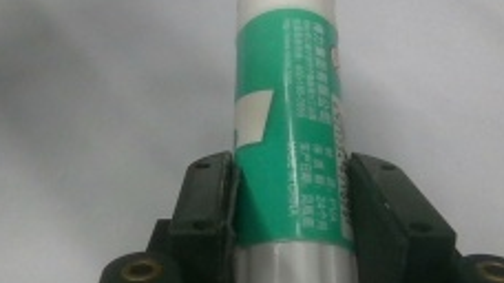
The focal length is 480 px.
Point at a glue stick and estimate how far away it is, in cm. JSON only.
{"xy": [297, 268], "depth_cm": 7.3}
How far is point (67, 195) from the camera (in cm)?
16.4
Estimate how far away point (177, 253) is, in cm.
7.0
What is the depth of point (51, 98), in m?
0.186
